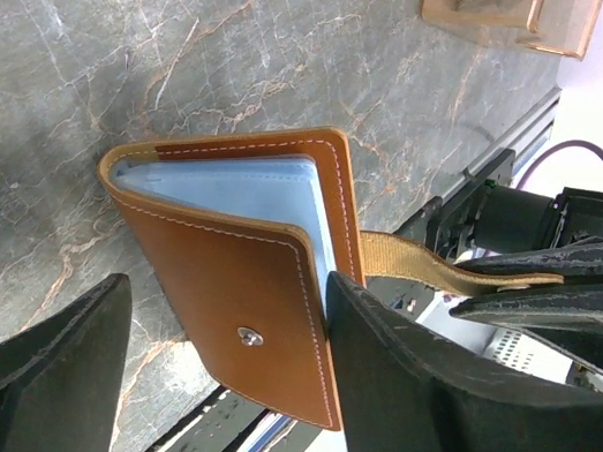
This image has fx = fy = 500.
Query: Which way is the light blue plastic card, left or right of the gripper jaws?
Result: right
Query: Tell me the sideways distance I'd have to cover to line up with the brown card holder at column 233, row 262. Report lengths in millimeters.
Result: 2 to the right
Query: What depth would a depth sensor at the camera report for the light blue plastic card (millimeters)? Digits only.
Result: 140
